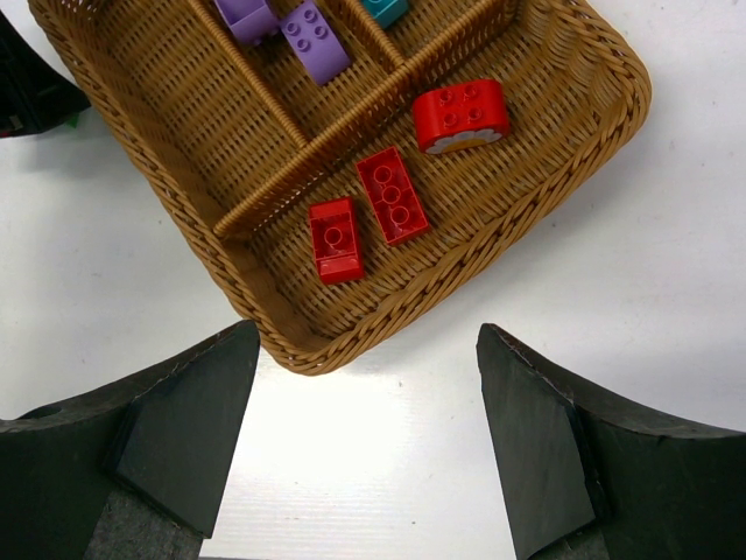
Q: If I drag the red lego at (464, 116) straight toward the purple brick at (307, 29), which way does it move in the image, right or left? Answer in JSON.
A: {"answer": "left"}
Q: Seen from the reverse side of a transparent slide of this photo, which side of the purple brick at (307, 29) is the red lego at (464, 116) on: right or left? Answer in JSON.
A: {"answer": "left"}
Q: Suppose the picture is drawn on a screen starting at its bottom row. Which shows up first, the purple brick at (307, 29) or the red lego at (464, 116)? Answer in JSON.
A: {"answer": "the red lego"}
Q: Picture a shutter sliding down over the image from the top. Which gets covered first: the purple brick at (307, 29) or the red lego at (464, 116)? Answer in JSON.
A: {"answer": "the purple brick"}
